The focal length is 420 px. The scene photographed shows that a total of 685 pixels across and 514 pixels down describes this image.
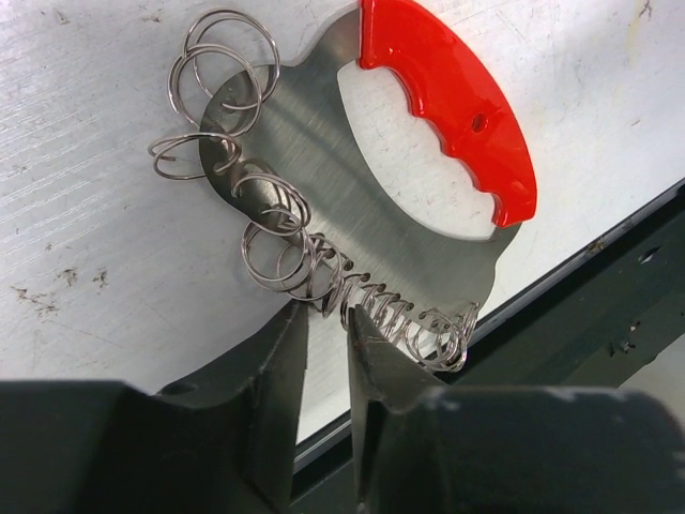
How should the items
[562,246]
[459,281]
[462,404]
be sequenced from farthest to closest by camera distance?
[562,246]
[459,281]
[462,404]

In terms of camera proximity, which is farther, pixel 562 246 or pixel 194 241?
pixel 562 246

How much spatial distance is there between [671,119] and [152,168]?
247 millimetres

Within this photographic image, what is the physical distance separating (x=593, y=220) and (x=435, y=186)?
0.373 feet

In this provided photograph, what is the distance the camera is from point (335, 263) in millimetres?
154

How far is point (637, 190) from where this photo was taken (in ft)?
0.743

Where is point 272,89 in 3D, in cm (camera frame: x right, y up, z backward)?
(-1.9, 4.9, -11.9)

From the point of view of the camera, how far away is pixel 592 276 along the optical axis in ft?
0.817

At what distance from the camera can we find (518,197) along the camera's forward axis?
179 mm

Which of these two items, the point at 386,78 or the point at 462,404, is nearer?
the point at 462,404

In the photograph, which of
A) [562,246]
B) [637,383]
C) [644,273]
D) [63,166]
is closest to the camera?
[63,166]

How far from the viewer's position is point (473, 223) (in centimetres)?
18.0

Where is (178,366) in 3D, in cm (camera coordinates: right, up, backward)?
(-5.6, -3.6, -14.4)

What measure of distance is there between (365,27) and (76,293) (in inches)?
4.47

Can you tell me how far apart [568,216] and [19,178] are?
22.0 centimetres

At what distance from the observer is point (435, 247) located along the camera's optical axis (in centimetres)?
17.3

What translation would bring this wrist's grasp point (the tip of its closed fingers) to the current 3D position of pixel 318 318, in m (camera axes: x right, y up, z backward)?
(-0.003, -0.005, -0.014)

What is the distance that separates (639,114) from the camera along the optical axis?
0.655 ft

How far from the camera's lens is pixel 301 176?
0.134m

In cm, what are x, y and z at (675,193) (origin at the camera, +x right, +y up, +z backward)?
(21.1, 4.3, -26.2)

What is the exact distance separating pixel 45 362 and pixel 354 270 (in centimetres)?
10.3

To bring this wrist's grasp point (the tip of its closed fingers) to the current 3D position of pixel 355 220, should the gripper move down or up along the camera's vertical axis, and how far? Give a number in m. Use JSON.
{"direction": "up", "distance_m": 0.032}

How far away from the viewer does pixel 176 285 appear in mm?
132

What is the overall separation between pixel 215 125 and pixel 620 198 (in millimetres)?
213

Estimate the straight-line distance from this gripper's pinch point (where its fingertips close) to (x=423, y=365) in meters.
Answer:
0.077

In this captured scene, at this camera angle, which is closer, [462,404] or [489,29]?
[462,404]

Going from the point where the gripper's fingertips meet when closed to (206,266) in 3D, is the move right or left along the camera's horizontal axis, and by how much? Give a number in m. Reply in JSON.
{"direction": "left", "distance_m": 0.038}
